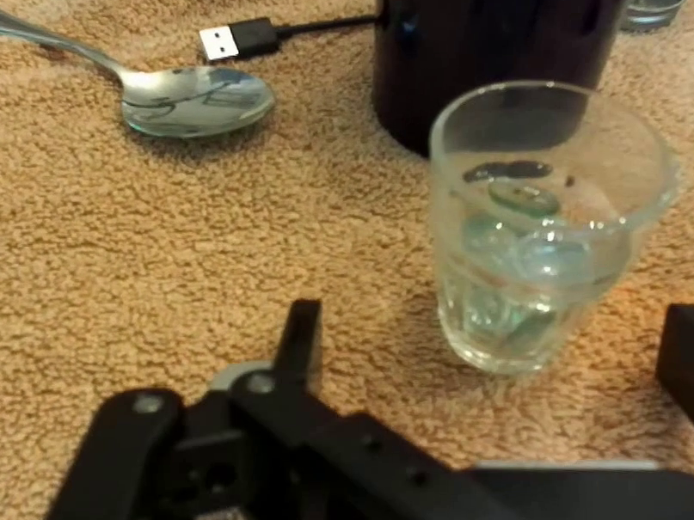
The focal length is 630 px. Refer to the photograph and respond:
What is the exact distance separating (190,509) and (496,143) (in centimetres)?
10.5

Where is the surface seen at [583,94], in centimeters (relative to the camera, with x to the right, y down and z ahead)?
(5.5, -3.8, 14.5)

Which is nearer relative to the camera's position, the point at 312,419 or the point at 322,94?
the point at 312,419

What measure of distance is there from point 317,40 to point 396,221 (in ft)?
0.347

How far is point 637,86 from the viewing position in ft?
0.806

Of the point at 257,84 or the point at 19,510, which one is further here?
the point at 257,84

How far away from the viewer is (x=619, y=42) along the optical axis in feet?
0.871

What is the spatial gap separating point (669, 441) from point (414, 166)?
11.2 cm

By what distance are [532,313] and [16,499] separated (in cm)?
12.4

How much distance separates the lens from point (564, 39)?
181 mm

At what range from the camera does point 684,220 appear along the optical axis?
19.8cm

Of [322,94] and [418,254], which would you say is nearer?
[418,254]

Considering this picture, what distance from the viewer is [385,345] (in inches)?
6.70

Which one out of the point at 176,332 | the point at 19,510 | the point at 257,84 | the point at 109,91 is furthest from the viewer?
the point at 109,91

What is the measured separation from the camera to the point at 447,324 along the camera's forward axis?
0.168 metres

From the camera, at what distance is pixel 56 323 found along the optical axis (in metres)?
0.174

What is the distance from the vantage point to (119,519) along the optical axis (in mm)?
84

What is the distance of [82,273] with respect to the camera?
7.30 inches

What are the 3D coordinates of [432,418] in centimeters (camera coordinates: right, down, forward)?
(2.1, 3.9, 15.5)

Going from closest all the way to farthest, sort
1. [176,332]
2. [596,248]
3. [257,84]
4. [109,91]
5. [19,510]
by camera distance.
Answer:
1. [596,248]
2. [19,510]
3. [176,332]
4. [257,84]
5. [109,91]

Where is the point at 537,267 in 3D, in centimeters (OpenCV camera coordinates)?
(3.9, 0.2, 12.8)

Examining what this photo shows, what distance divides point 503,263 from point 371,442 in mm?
55

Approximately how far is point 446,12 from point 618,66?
11.2 centimetres
